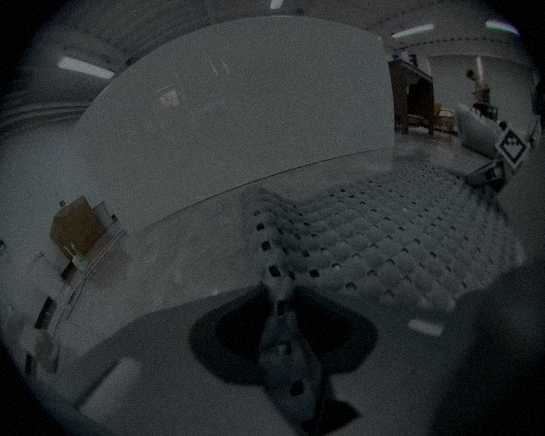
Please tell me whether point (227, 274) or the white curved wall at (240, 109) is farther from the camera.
Looks like the white curved wall at (240, 109).
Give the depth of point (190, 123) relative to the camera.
12.3 in from the camera.
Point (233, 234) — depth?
I'd estimate 9.1 in.
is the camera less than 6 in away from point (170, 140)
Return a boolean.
False
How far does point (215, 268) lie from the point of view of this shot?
About 7.0 in from the camera.
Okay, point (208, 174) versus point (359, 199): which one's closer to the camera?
It's point (359, 199).
